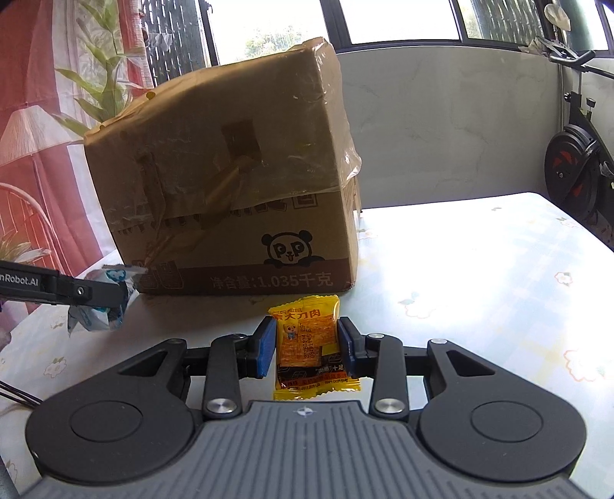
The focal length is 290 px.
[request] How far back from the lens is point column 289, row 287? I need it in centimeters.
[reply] 27.3
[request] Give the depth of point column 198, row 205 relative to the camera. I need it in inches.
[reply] 9.7
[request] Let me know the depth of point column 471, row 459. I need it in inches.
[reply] 1.4
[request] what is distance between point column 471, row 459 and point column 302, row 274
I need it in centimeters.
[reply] 23.0
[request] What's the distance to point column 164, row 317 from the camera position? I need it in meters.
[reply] 0.285
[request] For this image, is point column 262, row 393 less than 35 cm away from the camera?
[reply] Yes
